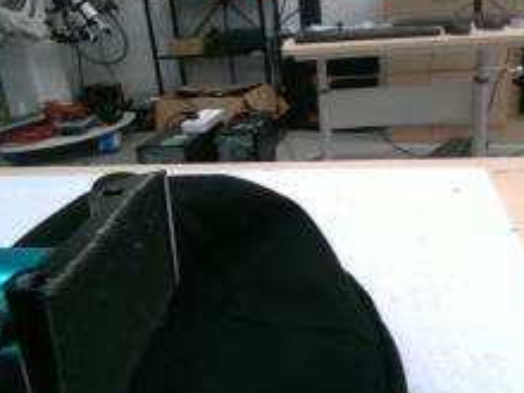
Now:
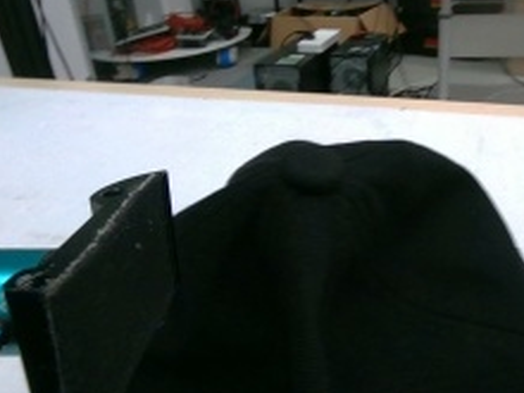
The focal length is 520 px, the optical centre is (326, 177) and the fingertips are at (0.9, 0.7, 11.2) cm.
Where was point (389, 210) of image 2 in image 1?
[210, 234]
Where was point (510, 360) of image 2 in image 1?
[323, 353]
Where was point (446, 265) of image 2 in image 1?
[267, 279]
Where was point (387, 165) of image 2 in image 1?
[201, 192]
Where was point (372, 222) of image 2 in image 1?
[190, 243]
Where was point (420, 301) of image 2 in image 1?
[242, 312]
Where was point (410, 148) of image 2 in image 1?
[229, 180]
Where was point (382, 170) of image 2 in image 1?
[196, 196]
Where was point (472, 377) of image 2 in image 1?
[289, 372]
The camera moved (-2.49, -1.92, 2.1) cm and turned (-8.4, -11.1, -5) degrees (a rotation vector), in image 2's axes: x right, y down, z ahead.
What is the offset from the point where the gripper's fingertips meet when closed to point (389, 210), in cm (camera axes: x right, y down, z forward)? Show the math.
Same point in image 1: (210, 234)
Lens distortion: small
With the camera's turn undone = (210, 234) rotated by (8.4, 11.1, 5) degrees = (312, 151)
Shift in x = 312 - 389 = -77 px
Pixels from centre = 312 - 326 = -14 px
Depth = (focal length * move right - pixels from centre * move ahead) / shift = (520 * (-2.49) - (-14) * 2.1) / (-77) = (-1294.8 - (-29.4)) / (-77) = -1265.4 / (-77) = 16.4 cm
Right of the camera = (x - centre x) * depth / focal length = (389 - 326) * 16.4 / 520 = 2.0 cm
Down from the camera = (y - centre y) * depth / focal length = (210 - 177) * 16.4 / 520 = 1.0 cm
From the fingertips = (right, down, depth) - fingertips = (2.0, 1.0, 16.4) - (0.9, 0.7, 11.2) = (1.1, 0.3, 5.2) cm
Between the fingers? no
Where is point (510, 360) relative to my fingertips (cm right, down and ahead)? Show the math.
Same point in image 1: (323, 353)
Lens distortion: small
With the camera's turn undone = (323, 353) rotated by (8.4, 11.1, 5) degrees = (411, 277)
Shift in x = 411 - 510 = -99 px
Pixels from centre = 411 - 326 = 85 px
Depth = (focal length * move right - pixels from centre * move ahead) / shift = (520 * (-2.49) - 85 * 2.1) / (-99) = (-1294.8 - 178.5) / (-99) = -1473.3 / (-99) = 14.9 cm
Right of the camera = (x - centre x) * depth / focal length = (510 - 326) * 14.9 / 520 = 5.3 cm
Down from the camera = (y - centre y) * depth / focal length = (360 - 177) * 14.9 / 520 = 5.2 cm
From the fingertips = (right, down, depth) - fingertips = (5.3, 5.2, 14.9) - (0.9, 0.7, 11.2) = (4.4, 4.5, 3.7) cm
Between the fingers? no
